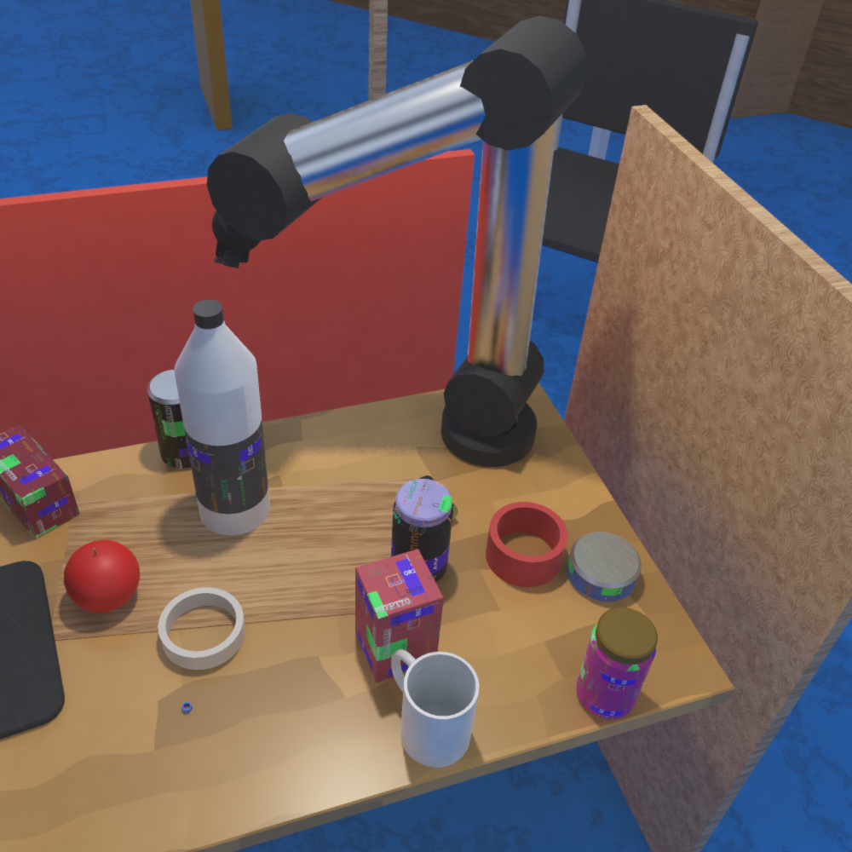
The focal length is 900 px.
how far between the jar at column 616, row 663 and point column 155, row 746
Answer:
around 47.0 centimeters
Length of the straight line joining the can at column 603, row 567 and the box at column 33, row 484?
Answer:
around 67.8 centimeters
Relative to the camera, is the box at column 33, row 484 farther off than the jar at column 616, row 663? (Y/N)
Answer:
Y
